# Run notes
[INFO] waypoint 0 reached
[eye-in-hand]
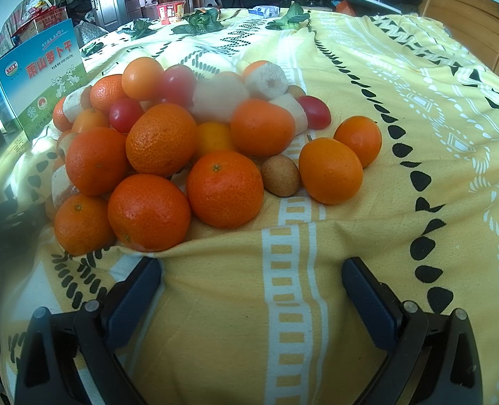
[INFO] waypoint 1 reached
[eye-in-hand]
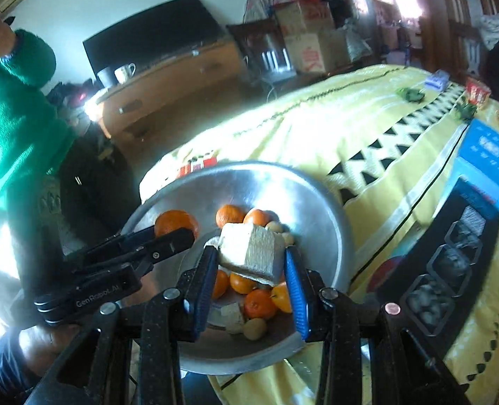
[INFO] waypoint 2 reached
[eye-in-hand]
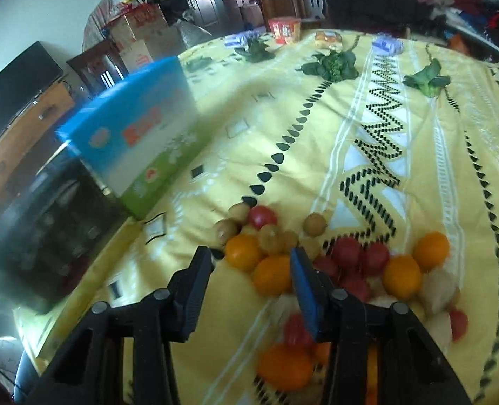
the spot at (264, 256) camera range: 19.1 cm
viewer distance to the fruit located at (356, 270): 16.7 cm
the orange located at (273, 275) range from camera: 17.1 cm
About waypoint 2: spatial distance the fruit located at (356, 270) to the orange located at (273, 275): 7.5 cm
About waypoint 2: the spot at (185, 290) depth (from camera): 8.1 cm
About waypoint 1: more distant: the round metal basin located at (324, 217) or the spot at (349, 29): the spot at (349, 29)
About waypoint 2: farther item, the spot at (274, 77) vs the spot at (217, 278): the spot at (274, 77)
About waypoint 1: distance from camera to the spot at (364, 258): 24.6 cm
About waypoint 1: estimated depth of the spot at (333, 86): 70.0 cm
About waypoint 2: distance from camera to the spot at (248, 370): 13.4 cm
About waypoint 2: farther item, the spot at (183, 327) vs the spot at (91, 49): the spot at (91, 49)
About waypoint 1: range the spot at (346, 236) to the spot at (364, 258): 7.6 cm
